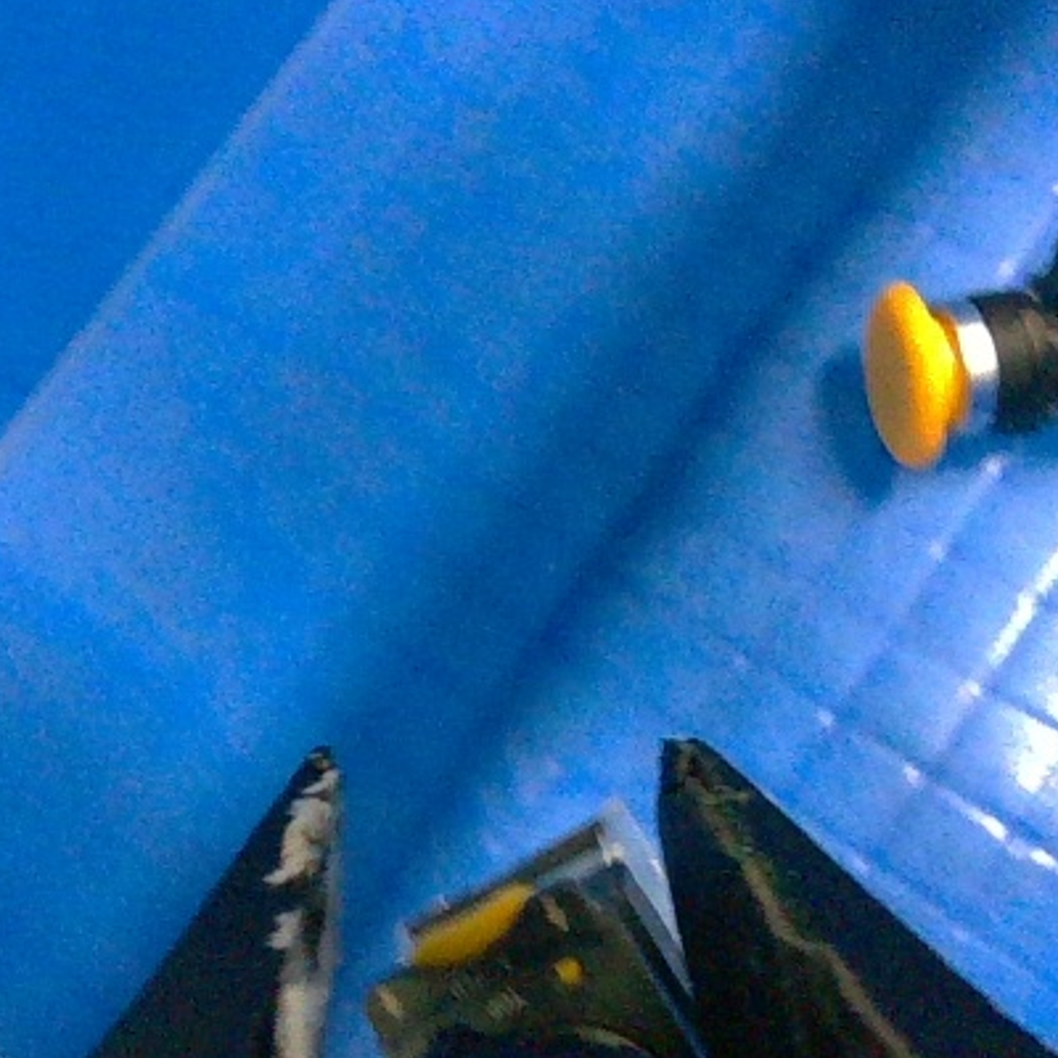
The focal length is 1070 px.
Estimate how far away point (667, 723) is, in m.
0.24
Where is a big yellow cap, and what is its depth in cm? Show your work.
Position in the image: (913, 371)
Edge pixels: (917, 294), (917, 466)
Apparent size = 466 - 294 = 172 px
Physical size ~ 3.5 cm
Depth = focal length * physical size / apparent size = 1070 * 3.5 / 172 = 21.8 cm
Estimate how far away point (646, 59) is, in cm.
27.7
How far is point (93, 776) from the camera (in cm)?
25.9
